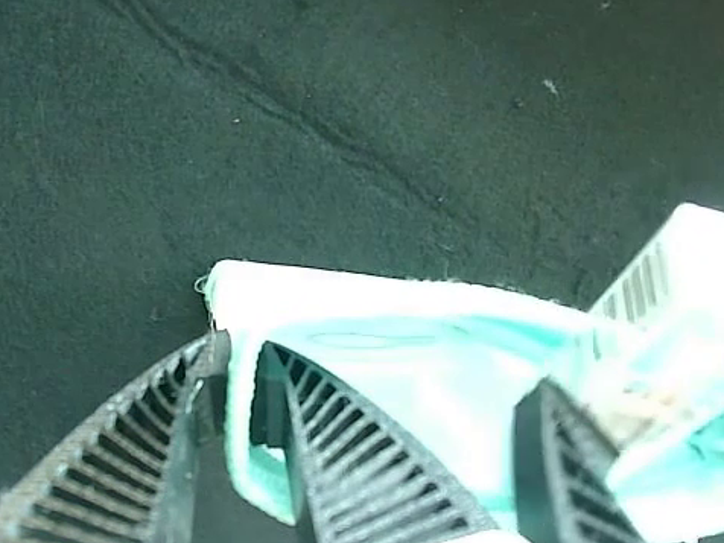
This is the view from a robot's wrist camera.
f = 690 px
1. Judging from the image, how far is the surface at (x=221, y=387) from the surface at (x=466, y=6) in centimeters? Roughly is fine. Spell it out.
Nineteen centimetres.
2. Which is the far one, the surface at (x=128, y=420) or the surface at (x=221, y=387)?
The surface at (x=221, y=387).
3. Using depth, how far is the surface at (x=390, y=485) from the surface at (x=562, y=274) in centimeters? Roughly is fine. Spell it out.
Seventeen centimetres.
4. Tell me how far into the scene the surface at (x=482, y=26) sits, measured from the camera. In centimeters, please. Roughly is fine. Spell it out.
Twenty-six centimetres.
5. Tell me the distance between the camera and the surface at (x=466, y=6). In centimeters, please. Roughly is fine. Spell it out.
Twenty-six centimetres.
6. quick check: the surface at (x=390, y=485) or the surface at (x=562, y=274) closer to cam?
The surface at (x=390, y=485).
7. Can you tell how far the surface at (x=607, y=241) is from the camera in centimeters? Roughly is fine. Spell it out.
Twenty-five centimetres.
